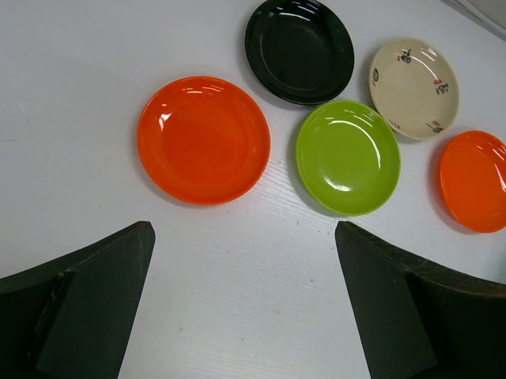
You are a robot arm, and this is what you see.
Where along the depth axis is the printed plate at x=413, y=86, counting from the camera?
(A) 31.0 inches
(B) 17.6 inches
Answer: (B) 17.6 inches
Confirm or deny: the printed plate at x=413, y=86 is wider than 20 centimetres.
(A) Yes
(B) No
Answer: (B) No
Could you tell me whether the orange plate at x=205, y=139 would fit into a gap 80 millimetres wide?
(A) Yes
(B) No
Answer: (B) No
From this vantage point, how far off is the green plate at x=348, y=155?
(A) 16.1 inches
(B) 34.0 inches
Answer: (A) 16.1 inches
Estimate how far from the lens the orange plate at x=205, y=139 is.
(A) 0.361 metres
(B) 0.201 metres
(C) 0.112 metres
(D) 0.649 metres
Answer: (A) 0.361 metres
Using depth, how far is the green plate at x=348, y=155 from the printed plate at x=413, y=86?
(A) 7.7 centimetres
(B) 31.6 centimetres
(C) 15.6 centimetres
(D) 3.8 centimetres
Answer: (C) 15.6 centimetres
